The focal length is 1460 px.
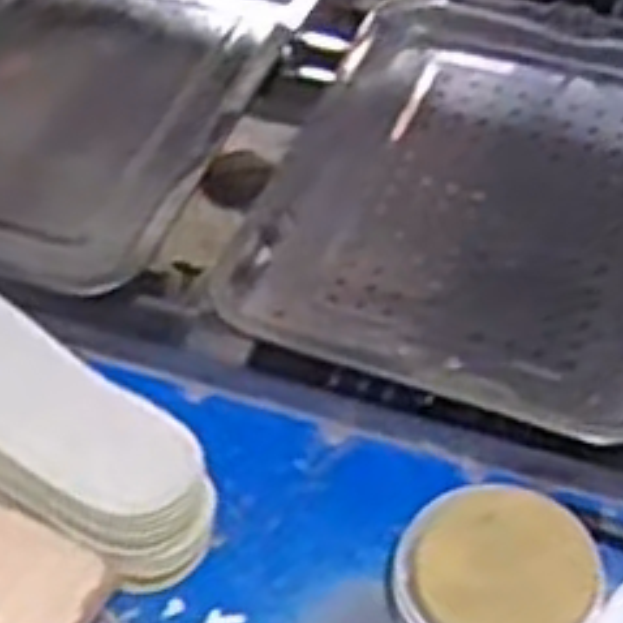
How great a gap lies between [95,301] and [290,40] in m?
0.295

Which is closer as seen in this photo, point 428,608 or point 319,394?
point 428,608

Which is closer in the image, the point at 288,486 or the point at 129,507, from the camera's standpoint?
the point at 129,507

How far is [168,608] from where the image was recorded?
0.748 metres

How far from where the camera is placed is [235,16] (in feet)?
3.499

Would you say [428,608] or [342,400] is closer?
[428,608]

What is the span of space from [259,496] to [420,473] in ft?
0.295

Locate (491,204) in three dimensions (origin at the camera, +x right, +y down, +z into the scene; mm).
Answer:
(115, -68, 925)

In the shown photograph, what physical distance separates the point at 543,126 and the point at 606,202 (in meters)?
0.097

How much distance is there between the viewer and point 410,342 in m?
0.820

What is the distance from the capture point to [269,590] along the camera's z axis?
754 millimetres

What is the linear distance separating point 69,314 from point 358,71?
0.291 meters

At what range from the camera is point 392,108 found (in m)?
1.002

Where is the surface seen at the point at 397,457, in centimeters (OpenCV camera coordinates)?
(4.8, 8.2, 81.1)

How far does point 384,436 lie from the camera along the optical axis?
82.2 cm

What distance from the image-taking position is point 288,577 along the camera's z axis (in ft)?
2.498

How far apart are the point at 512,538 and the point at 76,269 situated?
1.054ft

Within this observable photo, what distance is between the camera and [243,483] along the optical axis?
803 millimetres

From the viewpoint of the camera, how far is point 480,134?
97.4 cm

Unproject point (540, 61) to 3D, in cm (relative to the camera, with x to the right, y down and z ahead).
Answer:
(16.1, -17.6, 102.0)

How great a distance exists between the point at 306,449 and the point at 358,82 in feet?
1.030
